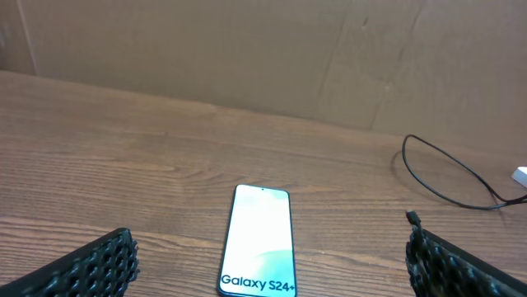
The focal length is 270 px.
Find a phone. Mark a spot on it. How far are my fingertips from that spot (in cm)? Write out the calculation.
Where the fingertips would meet: pixel (261, 244), depth: about 9.5 cm
Phone: pixel (258, 239), depth: about 29.6 cm
Ahead = object depth - fingertip depth = 29.6 - 9.5 = 20.1 cm
Right of the fingertips: about -0.5 cm
Down from the fingertips: about 6.6 cm
Straight-line distance = sqrt(ahead^2 + right^2 + down^2) = sqrt(20.1^2 + (-0.5)^2 + 6.6^2) = 21.2 cm
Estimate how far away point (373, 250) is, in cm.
32.4
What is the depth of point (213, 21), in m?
0.535
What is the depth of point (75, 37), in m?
0.553
